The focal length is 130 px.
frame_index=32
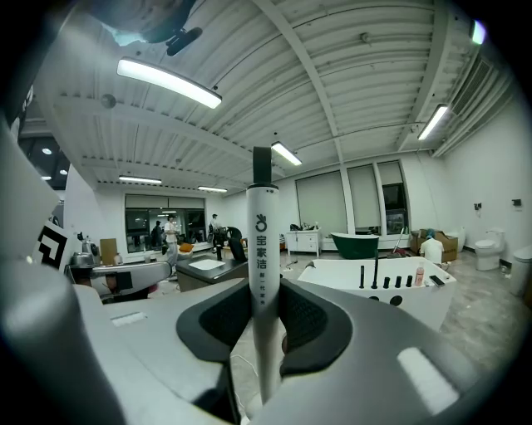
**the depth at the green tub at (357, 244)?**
2.50 meters.

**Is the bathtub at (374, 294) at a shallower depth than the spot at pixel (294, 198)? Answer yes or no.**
Yes.

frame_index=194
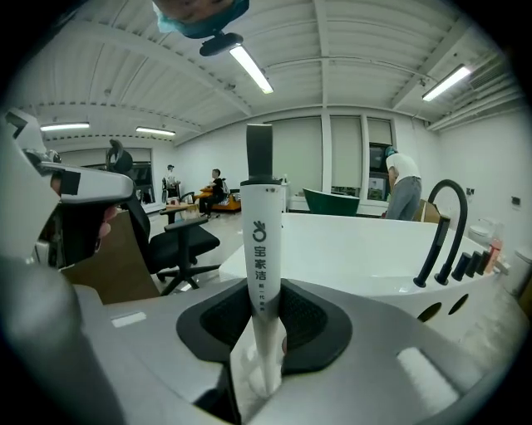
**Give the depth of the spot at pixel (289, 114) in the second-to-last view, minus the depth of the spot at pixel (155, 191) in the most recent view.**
-2.01 meters.

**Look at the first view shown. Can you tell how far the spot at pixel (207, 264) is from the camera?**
1.21 meters.

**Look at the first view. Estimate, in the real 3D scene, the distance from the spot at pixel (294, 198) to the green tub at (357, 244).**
2.36 meters.

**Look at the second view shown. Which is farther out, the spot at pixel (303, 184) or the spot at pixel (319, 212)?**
The spot at pixel (303, 184).

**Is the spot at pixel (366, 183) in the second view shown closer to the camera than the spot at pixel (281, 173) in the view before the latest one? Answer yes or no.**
Yes.

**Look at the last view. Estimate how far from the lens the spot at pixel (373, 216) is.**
2.45 meters.

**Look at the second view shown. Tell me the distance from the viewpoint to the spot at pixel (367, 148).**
2.16 meters.

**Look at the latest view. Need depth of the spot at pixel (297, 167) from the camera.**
2.94 meters.

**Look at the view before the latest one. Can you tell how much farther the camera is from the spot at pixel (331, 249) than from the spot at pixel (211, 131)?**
1.58 meters.

